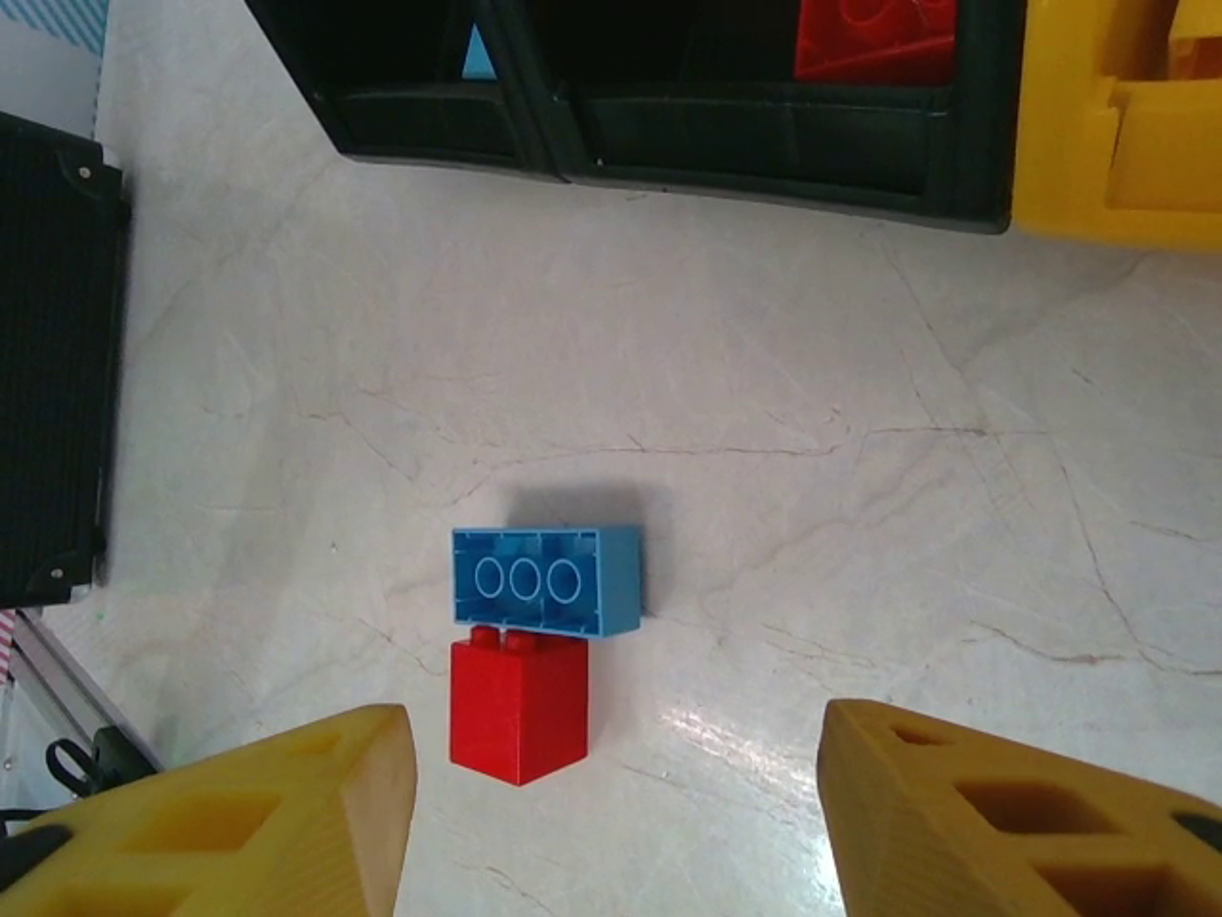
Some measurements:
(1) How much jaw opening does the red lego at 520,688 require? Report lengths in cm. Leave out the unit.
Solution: 4.3
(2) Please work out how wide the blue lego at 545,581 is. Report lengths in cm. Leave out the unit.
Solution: 3.1
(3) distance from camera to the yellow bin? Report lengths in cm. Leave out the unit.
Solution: 12.5
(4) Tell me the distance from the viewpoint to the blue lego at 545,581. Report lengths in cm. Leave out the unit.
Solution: 22.9
